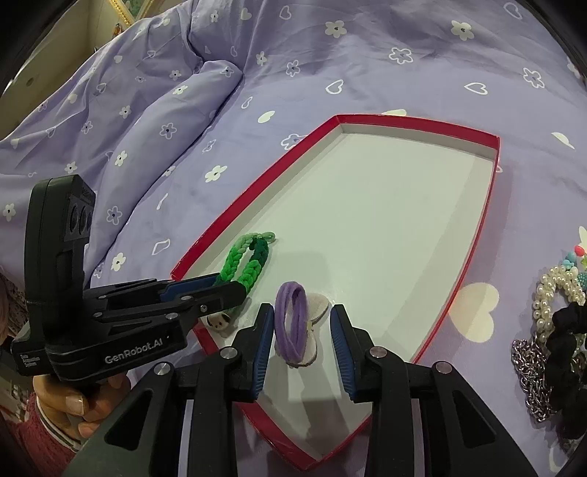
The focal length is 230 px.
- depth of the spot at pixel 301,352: 128mm.
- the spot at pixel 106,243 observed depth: 404mm.
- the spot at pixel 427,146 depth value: 195mm.
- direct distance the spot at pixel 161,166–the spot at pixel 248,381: 580mm.
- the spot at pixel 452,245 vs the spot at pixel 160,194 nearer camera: The spot at pixel 452,245.
